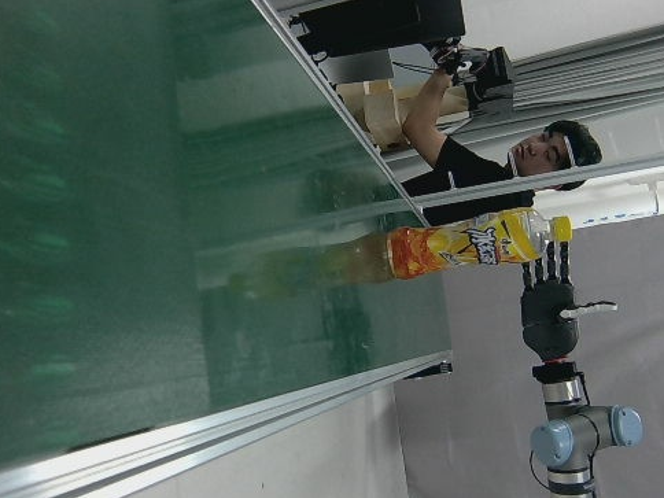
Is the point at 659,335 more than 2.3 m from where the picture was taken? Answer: No
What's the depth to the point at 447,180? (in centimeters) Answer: 187.2 cm
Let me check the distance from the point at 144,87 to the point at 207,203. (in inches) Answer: 2.4 in
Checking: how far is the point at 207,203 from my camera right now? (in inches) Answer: 11.6 in
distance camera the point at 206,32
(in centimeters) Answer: 32.6 cm
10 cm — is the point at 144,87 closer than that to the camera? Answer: No
